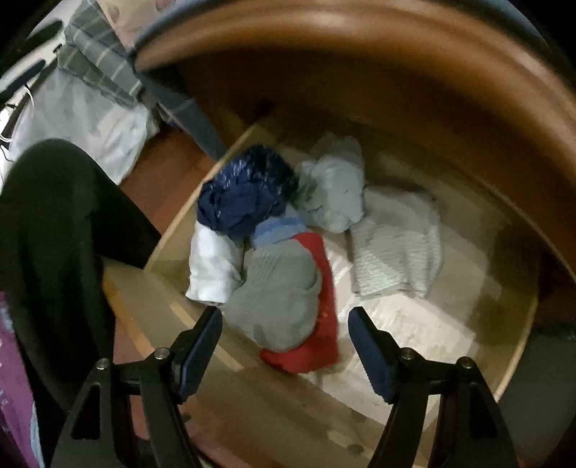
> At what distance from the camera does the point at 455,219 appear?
Its depth is about 21.5 cm.
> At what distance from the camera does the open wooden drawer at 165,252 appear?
Its depth is about 21.3 cm.
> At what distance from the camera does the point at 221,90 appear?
Its depth is about 15.8 cm.
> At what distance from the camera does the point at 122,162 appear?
Its depth is about 76.7 cm.
